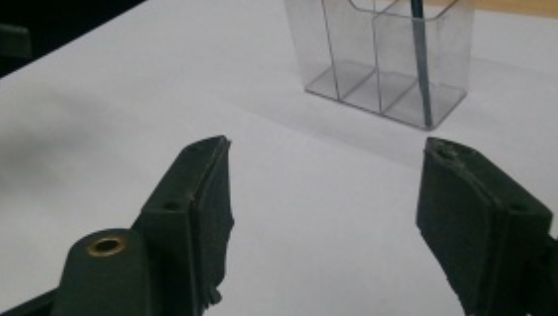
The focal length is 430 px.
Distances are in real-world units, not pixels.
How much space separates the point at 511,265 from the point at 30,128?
47.0 centimetres

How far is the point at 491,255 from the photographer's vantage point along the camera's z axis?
7.5cm

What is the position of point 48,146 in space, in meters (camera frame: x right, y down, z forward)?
(-0.215, -0.011, 0.407)

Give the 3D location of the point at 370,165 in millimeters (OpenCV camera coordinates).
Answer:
(63, 6, 297)

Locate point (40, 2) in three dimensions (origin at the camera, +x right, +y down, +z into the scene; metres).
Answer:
(-0.452, -0.294, 0.828)

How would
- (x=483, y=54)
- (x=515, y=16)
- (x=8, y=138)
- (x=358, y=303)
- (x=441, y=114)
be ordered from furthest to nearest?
(x=8, y=138) > (x=515, y=16) > (x=483, y=54) > (x=441, y=114) > (x=358, y=303)

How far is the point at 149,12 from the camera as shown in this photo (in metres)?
0.612

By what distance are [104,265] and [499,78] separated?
346 mm

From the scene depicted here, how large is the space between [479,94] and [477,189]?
28.0cm

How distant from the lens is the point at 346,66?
324 mm

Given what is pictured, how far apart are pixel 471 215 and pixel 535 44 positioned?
35.3cm

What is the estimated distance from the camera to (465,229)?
8.2 cm

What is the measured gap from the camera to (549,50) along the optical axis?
35.1 cm

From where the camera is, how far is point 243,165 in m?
0.327

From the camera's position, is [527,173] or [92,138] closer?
[527,173]

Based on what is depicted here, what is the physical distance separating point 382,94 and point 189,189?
0.258 metres

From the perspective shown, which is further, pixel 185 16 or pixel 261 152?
pixel 185 16

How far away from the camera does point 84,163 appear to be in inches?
14.70

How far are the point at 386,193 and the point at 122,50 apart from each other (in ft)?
1.316

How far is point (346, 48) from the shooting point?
31.3cm

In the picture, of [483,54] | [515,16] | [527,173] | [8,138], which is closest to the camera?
[527,173]

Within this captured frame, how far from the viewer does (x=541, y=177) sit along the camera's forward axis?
0.840 feet

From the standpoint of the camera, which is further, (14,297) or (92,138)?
(92,138)
